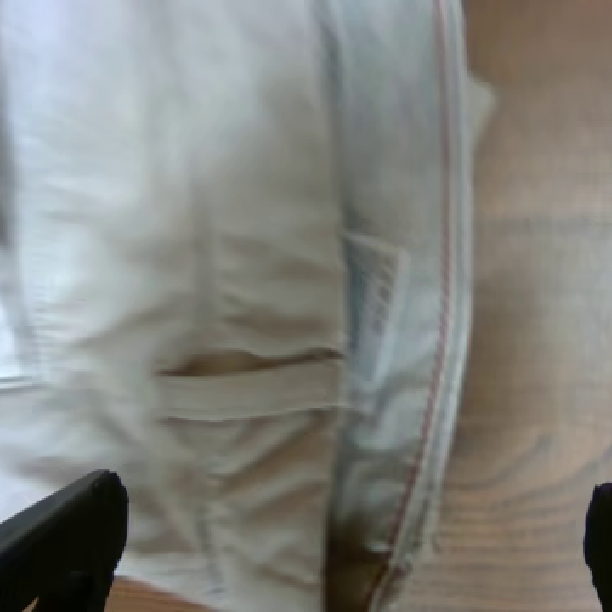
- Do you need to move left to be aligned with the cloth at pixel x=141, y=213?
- Yes.
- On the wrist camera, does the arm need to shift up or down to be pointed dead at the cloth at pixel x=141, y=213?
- Up.
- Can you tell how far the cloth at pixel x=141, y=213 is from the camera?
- 15.5 centimetres.
